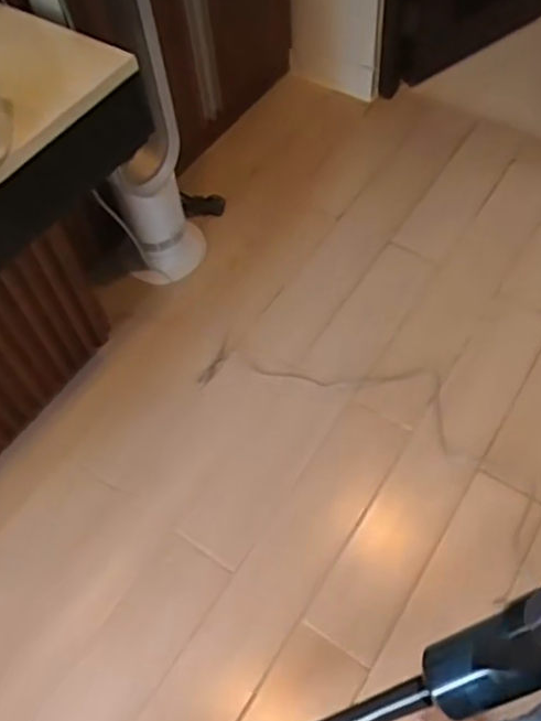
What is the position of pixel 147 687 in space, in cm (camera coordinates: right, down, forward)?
(-22.9, 60.5, 130.0)

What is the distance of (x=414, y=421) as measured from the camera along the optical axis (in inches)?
57.48

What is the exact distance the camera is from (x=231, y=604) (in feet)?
4.485

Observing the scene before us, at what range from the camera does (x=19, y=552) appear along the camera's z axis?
1325 mm

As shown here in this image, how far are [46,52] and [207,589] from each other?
1013 millimetres

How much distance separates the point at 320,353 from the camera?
1.496 metres

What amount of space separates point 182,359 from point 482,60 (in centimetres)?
163.0

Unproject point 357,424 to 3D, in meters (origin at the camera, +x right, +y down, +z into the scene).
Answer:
(0.188, 0.137, 1.463)

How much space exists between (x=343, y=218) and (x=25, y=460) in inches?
40.64

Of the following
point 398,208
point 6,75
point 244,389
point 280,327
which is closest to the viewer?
point 6,75

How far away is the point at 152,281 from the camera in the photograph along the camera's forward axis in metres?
1.648

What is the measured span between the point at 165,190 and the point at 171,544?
0.787m

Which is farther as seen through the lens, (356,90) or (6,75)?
(356,90)

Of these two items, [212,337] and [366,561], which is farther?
[212,337]

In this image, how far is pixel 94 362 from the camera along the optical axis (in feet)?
5.157

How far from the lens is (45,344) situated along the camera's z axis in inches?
57.42

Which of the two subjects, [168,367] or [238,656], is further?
[168,367]

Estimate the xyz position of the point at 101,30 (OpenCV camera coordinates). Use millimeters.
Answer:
(-335, -657, 1311)

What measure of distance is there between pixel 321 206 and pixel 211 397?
0.661 metres

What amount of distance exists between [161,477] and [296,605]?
1.226 ft

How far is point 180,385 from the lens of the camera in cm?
150.5

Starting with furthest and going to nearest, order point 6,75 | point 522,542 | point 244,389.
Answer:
1. point 244,389
2. point 522,542
3. point 6,75

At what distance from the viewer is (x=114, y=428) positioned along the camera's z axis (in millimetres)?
1448
